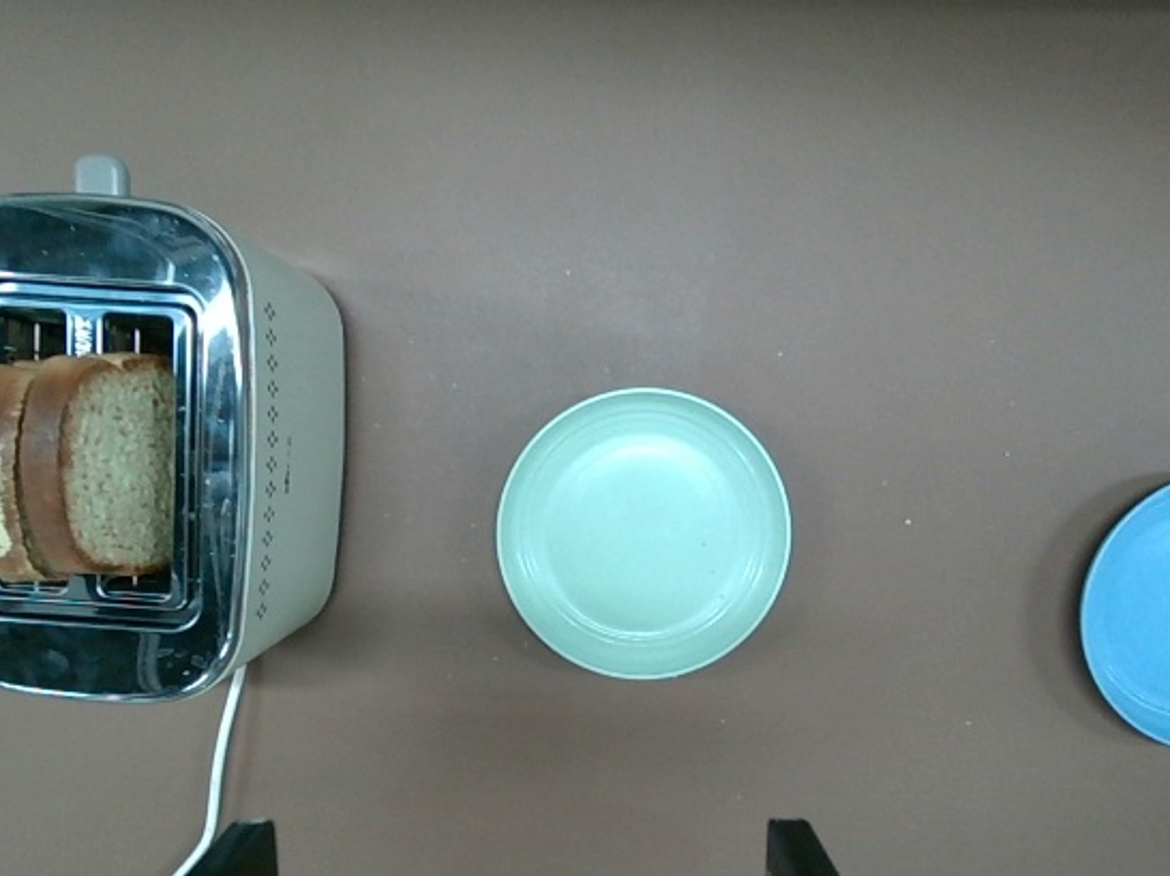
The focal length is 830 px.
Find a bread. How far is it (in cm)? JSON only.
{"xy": [95, 448], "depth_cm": 37.5}
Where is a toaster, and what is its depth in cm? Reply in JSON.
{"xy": [95, 268], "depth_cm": 39.1}
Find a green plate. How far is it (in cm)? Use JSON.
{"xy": [643, 512], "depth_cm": 57.9}
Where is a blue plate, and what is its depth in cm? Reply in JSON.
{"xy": [1166, 611], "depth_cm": 57.8}
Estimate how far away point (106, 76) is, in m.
0.56
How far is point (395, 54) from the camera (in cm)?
55.5
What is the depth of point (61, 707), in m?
0.60
